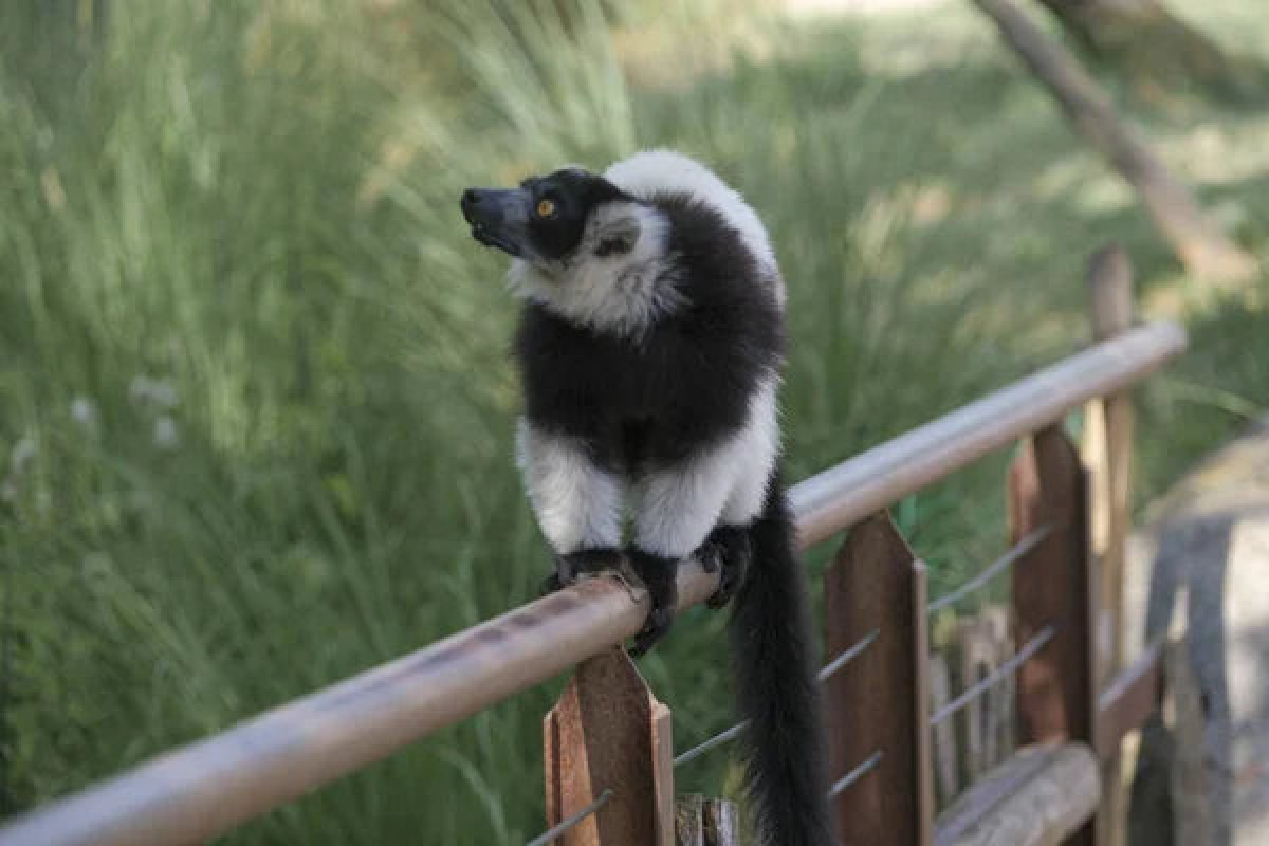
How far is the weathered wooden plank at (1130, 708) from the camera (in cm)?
655.1
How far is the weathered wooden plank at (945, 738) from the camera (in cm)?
578.5
